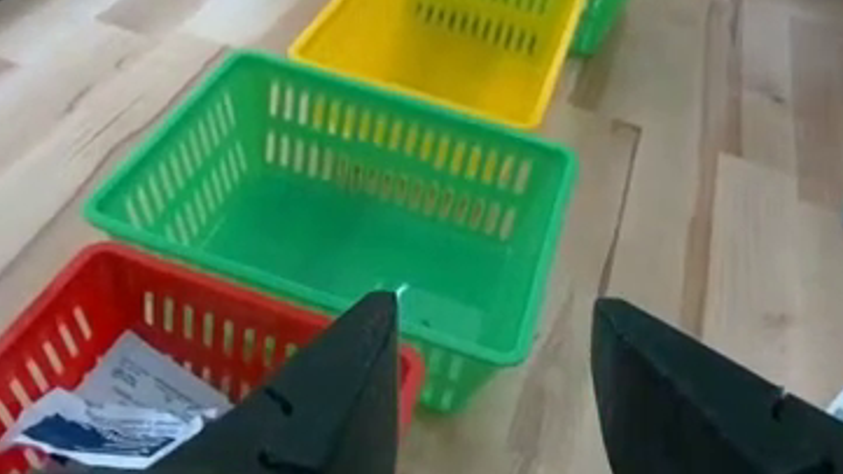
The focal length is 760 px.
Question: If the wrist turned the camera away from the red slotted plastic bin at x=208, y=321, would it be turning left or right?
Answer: right

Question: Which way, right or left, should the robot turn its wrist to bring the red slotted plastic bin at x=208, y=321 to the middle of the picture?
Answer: left

